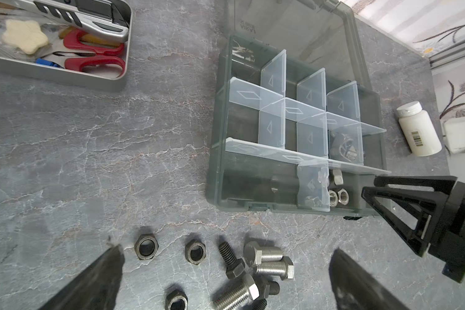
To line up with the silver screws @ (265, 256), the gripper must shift right.
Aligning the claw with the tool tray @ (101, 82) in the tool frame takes 12.0 centimetres to the left and 4.2 centimetres up.
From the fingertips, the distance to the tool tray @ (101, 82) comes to 19.2 centimetres.
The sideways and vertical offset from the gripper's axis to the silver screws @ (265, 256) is 5.1 centimetres to the right and 14.5 centimetres down.
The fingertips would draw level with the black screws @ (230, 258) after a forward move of 9.1 centimetres.
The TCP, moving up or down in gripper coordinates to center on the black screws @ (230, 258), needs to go 13.0 centimetres down.
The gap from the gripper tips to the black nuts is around 15.0 centimetres.
